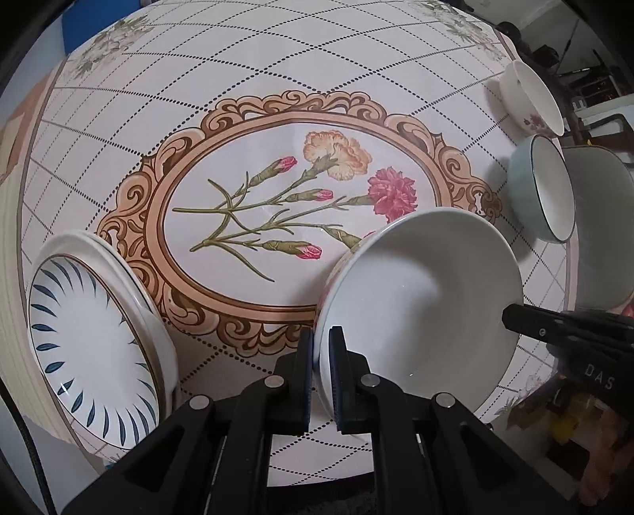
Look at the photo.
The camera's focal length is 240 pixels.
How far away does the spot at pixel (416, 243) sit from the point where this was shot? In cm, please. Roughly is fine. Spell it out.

sixteen centimetres

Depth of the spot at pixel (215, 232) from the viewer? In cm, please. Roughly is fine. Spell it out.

seventeen centimetres

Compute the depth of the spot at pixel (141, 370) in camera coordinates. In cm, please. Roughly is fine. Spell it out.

seventeen centimetres

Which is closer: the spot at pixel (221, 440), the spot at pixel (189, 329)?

the spot at pixel (221, 440)

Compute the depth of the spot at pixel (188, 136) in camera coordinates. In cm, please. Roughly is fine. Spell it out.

sixteen centimetres

